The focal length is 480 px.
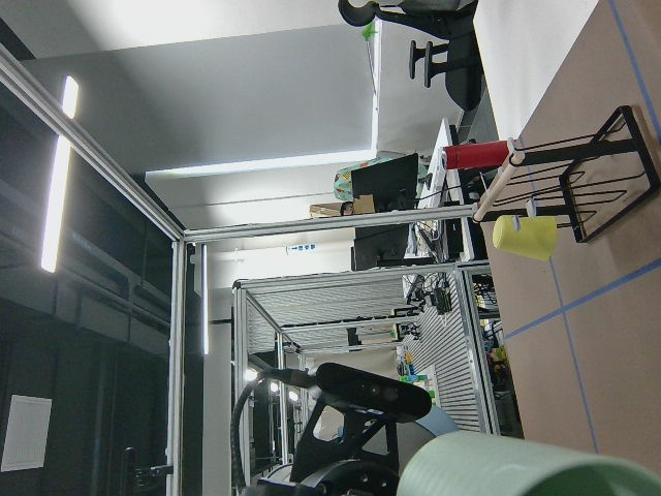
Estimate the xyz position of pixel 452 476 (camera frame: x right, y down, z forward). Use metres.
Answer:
(0.040, 0.075, 0.154)

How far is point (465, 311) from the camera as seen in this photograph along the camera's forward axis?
6.595 ft

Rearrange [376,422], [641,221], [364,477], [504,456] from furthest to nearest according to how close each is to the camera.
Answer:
[641,221] > [376,422] > [364,477] > [504,456]

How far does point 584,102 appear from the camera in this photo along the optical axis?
0.794 m

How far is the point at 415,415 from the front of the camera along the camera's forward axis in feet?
1.081

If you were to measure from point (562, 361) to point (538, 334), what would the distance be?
0.378 ft

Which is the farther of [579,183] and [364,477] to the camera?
[579,183]

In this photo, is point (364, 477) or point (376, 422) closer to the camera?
point (364, 477)

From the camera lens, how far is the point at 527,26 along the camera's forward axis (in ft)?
4.028

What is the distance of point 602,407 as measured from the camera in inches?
32.74

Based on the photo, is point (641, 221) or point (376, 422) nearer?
point (376, 422)

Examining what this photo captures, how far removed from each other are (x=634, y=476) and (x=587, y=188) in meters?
0.776

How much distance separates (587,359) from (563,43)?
0.679m

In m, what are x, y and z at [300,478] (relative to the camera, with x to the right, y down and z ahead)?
(-0.020, 0.150, 0.307)

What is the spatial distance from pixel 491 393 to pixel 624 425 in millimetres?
1172

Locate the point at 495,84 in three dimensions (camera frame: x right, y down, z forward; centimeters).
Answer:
(52.2, -51.5, 151.2)

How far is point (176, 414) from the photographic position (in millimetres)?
1267

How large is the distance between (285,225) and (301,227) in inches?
1.94

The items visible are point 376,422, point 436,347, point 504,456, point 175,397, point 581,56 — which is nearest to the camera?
point 504,456

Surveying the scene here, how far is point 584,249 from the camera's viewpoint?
84.1cm

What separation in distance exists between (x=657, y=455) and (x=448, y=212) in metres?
0.866

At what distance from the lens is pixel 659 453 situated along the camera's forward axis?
2.242 ft

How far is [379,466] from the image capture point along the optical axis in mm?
290
